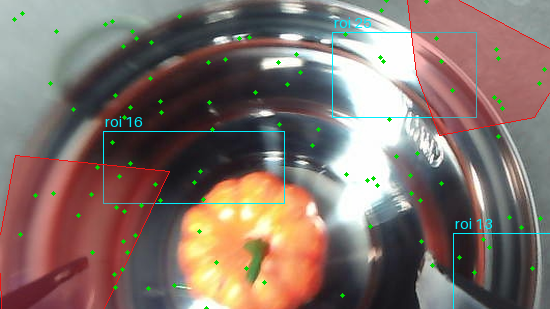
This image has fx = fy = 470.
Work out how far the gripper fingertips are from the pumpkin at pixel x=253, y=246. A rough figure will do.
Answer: It measures 3 inches.
